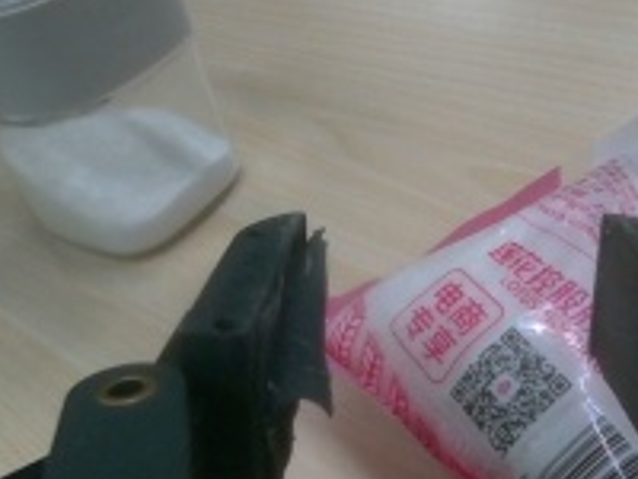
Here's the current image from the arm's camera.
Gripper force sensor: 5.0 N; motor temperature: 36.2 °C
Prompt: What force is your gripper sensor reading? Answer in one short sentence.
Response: My gripper force sensor reads 5.0 N.

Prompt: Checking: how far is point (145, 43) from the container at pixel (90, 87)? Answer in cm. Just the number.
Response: 2.4

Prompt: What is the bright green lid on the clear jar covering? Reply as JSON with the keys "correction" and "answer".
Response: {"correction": "The lid is grey, not bright green.", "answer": "It covers a clear jar with white contents."}

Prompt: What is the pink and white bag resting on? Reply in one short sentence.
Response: The pink and white bag is resting on a light wood-grain table.

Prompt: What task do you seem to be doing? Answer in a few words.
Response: Grasping a plastic bag

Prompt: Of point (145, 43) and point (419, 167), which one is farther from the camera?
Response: point (419, 167)

